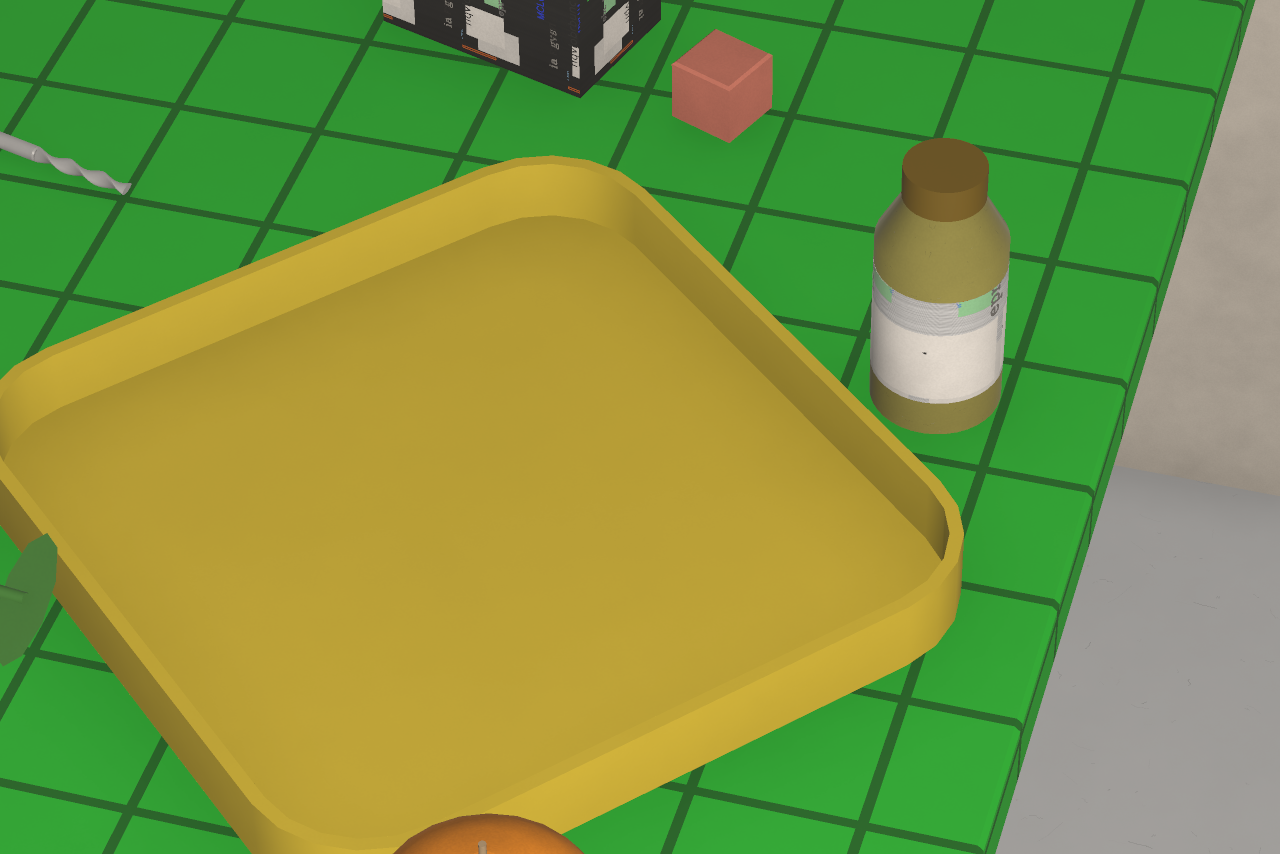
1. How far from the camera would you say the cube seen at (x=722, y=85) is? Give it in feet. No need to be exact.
5
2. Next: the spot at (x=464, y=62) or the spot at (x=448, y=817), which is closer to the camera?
spot at (x=448, y=817)
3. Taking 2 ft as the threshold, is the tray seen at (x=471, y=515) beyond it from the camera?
Yes.
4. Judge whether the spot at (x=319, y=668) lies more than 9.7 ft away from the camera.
No.
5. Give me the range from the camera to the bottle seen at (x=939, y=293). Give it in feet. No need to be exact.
5
